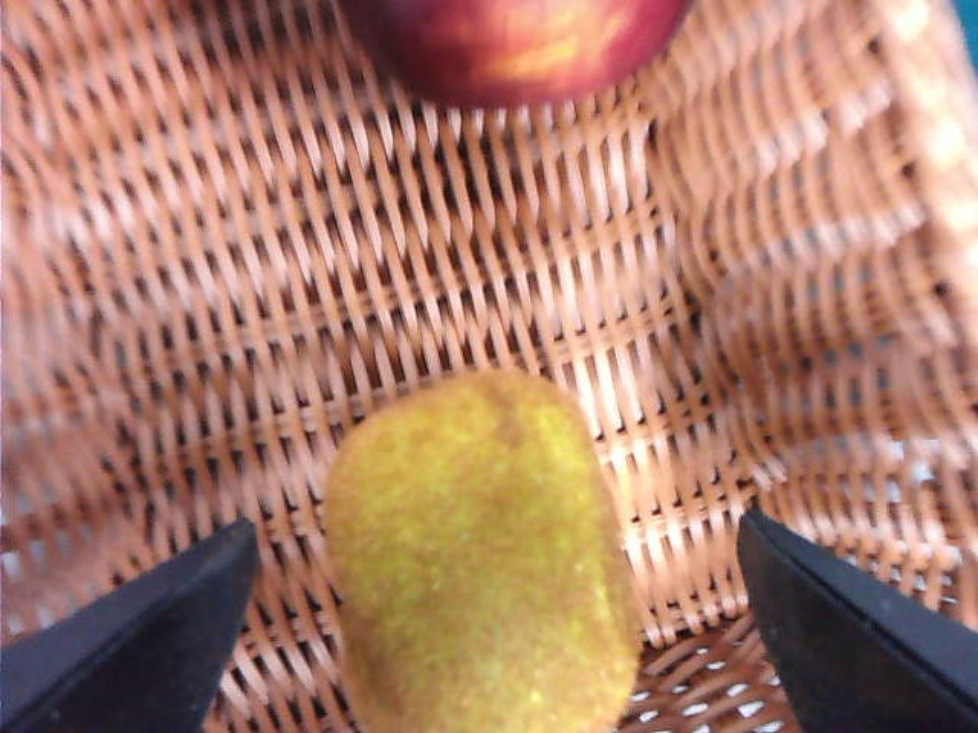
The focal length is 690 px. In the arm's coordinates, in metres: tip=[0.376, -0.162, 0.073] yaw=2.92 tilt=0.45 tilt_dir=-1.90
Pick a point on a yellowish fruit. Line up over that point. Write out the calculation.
Yellowish fruit: at (482, 558)
Where the gripper would land: (506, 534)
Gap right in the image ~ -0.005 m
Gap up in the image ~ -0.002 m
Image right, in the arm's axes = (cos(yaw), sin(yaw)) = (cos(2.92), sin(2.92)) = (-0.976, 0.220)
Image up, in the arm's axes = (-sin(yaw), cos(yaw)) = (-0.220, -0.976)
Move = gap right * image right + gap up * image up = -0.005 * (-0.976, 0.220) + (-0.002) * (-0.220, -0.976) = (0.005, 0.001) m
Goal = tip + move = (0.376, -0.162) + (0.005, 0.001) = (0.381, -0.161) m
Distance to move = sqrt(0.005**2 + 0.001**2) = 0.005 m
Lined up before moving (within 0.02 m)? 0.005 < 0.02, so yes
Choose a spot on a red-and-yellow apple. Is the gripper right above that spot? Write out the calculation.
Red-and-yellow apple: at (514, 38)
Where the gripper would land: (506, 534)
Gap right in the image ~ 0.001 m
Gap up in the image ~ 0.084 m
Image right, in the arm's axes = (cos(yaw), sin(yaw)) = (cos(2.92), sin(2.92)) = (-0.976, 0.220)
Image up, in the arm's axes = (-sin(yaw), cos(yaw)) = (-0.220, -0.976)
Move = gap right * image right + gap up * image up = 0.001 * (-0.976, 0.220) + 0.084 * (-0.220, -0.976) = (-0.019, -0.082) m
Goal = tip + move = (0.376, -0.162) + (-0.019, -0.082) = (0.357, -0.244) m
Distance to move = sqrt((-0.019)**2 + (-0.082)**2) = 0.084 m
Lined up (within 0.02 m)? 0.084 >= 0.02, so no
